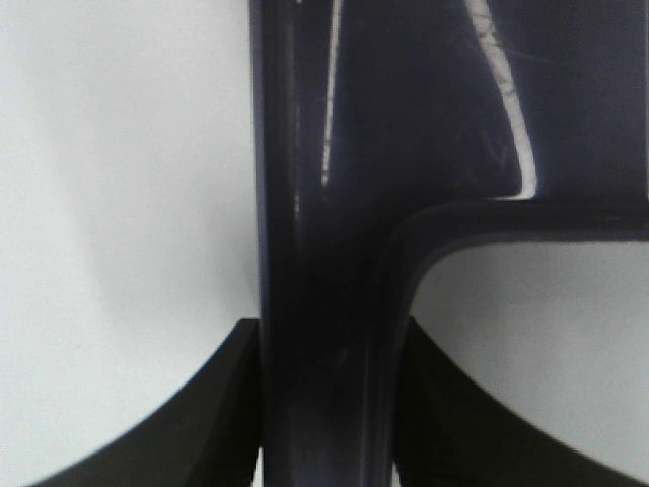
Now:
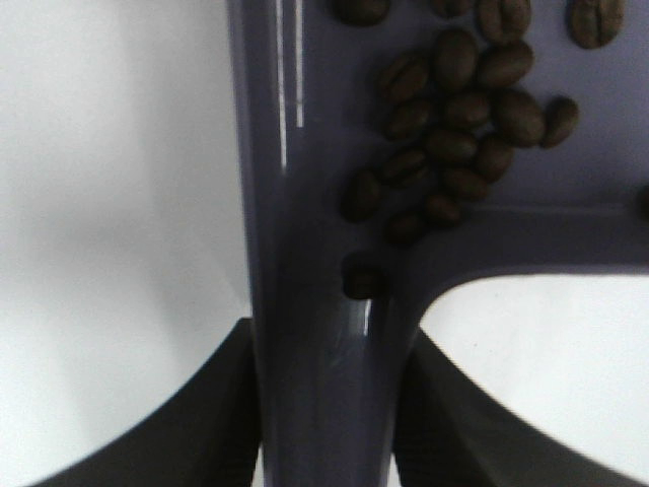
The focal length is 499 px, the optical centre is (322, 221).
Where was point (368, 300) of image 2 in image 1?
moved
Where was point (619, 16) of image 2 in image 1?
out of view
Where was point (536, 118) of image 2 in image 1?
out of view
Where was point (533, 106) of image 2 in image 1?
out of view
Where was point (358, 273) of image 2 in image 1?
moved
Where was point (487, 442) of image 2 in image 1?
on the gripper
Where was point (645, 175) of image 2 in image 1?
out of view
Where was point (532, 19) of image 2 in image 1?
out of view
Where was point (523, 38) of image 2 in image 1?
out of view
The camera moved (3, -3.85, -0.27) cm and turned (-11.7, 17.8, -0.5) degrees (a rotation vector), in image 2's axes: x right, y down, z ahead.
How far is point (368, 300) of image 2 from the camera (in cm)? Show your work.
Match in image 1: it moved, so can't triangulate
Depth by eye ~ 12.6 cm
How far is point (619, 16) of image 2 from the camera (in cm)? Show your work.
Match in image 1: out of view, so can't triangulate
Depth by eye ~ 11.0 cm
